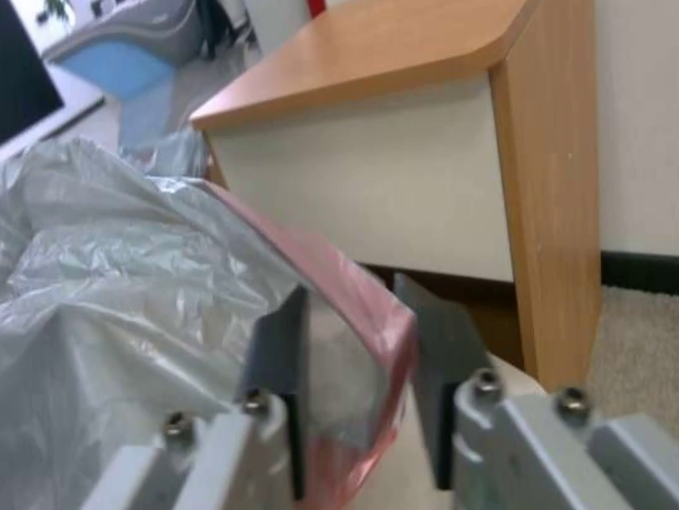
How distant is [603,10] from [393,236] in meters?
0.391

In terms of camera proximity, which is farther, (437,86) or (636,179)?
(636,179)

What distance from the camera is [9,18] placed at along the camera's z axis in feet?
12.574

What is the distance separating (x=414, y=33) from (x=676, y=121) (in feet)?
1.421

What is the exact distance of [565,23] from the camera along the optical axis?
0.428 metres

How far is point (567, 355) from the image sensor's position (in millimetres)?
516

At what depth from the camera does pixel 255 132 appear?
49.5cm

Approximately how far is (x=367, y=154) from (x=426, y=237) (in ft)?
0.299

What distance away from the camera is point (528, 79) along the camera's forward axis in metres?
0.345

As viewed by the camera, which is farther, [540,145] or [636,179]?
[636,179]

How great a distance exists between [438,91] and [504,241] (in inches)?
4.85

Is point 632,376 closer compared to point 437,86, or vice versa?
point 437,86

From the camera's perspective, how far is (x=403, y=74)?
35.0cm

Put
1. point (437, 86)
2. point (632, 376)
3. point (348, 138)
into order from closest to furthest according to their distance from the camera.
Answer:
point (437, 86) → point (348, 138) → point (632, 376)

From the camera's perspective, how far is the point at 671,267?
2.193 feet

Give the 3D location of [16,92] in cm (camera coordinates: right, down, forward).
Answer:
(-325.5, -122.9, 392.3)

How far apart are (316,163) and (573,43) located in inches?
11.91

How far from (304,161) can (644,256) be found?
1.954 feet

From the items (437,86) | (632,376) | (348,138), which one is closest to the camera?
(437,86)

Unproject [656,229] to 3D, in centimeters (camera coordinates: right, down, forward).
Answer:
(51.0, -3.1, 66.5)

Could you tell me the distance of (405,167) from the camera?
0.404 metres

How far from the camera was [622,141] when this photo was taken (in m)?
0.628

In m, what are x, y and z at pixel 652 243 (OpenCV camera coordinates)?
(0.514, -0.014, 0.680)
